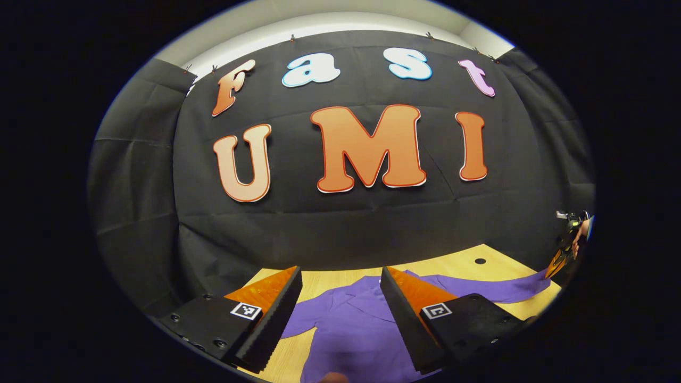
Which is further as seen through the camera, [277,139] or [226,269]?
[226,269]

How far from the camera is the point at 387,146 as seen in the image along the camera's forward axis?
0.517m

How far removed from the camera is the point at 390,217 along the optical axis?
1.969 ft

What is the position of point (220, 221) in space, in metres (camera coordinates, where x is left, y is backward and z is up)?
(0.563, -0.646, -0.132)

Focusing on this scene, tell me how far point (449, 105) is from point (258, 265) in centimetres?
116.7

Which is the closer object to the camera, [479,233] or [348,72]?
[348,72]

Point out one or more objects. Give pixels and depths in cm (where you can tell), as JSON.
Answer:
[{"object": "purple ribbed garment", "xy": [351, 330]}, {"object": "wooden table", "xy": [468, 266], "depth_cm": 49.3}]

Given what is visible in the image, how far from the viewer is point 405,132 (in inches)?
19.60

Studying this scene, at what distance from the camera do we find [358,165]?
54.3cm

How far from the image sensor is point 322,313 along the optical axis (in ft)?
1.334

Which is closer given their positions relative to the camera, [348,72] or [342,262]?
[348,72]

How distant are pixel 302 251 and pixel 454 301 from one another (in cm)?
67.9

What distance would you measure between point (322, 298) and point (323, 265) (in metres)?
0.218

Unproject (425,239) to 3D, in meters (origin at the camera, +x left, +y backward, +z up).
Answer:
(-0.357, -0.629, -0.204)

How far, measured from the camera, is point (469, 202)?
54.1 centimetres

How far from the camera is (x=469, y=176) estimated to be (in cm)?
50.1

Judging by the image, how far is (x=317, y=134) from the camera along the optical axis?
1.766ft

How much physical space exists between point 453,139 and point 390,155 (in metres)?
0.257
